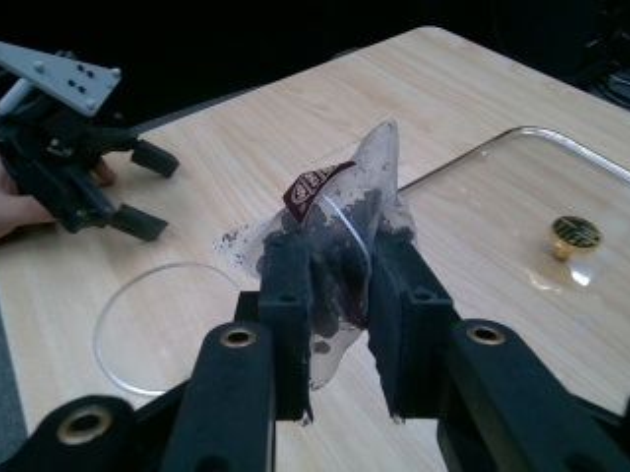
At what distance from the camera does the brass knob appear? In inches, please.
12.2 inches
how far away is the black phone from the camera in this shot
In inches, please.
I can't answer that: there isn't a black phone in the photo.
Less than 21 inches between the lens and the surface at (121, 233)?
yes
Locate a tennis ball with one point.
I don't see any tennis ball in this image.
